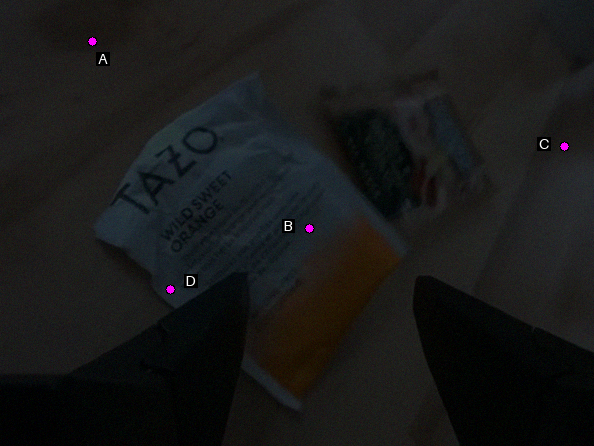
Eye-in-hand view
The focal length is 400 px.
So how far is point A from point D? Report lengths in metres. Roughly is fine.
0.07 m
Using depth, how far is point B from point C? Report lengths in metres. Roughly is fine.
0.20 m
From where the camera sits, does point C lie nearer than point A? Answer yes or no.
No
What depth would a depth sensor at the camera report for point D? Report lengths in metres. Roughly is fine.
0.10 m
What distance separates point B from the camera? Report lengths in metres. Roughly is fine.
0.12 m
